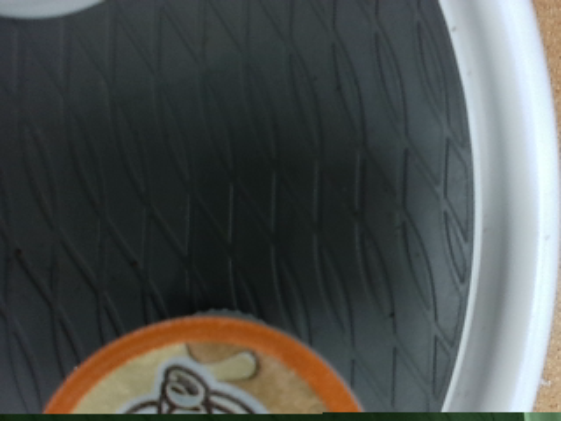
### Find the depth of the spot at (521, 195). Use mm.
118 mm

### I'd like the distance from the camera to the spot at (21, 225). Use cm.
11.5 cm

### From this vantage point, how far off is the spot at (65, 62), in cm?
11.5 cm

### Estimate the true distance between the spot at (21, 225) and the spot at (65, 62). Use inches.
1.4 in

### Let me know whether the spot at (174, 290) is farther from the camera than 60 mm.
yes

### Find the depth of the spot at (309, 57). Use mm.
120 mm

